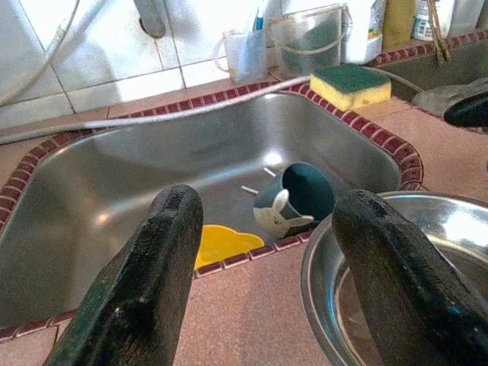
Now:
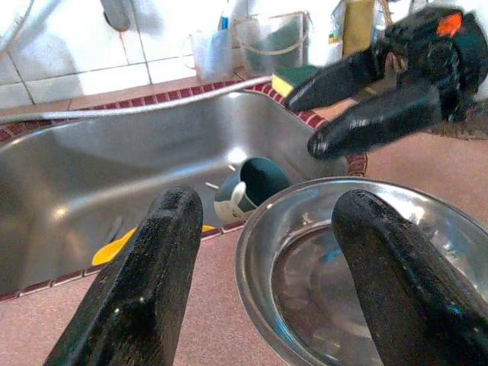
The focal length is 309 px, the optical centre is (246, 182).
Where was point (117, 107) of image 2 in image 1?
[153, 114]
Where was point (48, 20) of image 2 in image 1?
[88, 31]
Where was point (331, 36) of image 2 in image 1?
[370, 30]
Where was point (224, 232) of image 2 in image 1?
[278, 249]
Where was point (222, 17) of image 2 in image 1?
[257, 18]
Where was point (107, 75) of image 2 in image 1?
[143, 82]
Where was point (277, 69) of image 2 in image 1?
[314, 68]
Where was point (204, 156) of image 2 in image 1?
[240, 159]
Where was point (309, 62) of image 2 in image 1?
[347, 60]
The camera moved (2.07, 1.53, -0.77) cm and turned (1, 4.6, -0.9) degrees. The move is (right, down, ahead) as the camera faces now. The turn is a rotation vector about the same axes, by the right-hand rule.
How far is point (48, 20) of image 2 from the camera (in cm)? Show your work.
In image 1: (88, 31)
Lens distortion: small
Corrected for the turn = (88, 31) rotated by (-1, -4.6, 0.9) degrees = (59, 28)
Shift in x = 59 − 48 = 11 px
Pixels from centre = 59 − 246 = -187 px
Depth = (focal length × move right − pixels from centre × move ahead) / shift = (309 × 2.07 − (-187) × (-0.77)) / 11 = (639.63 − 143.99) / 11 = 495.64 / 11 = 45.1 cm
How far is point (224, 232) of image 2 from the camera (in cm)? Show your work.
In image 1: (278, 249)
Lens distortion: small
Corrected for the turn = (278, 249) rotated by (-1, -4.6, 0.9) degrees = (252, 255)
Shift in x = 252 − 224 = 28 px
Pixels from centre = 252 − 246 = 6 px
Depth = (focal length × move right − pixels from centre × move ahead) / shift = (309 × 2.07 − 6 × (-0.77)) / 28 = (639.63 − (-4.62)) / 28 = 644.25 / 28 = 23.0 cm
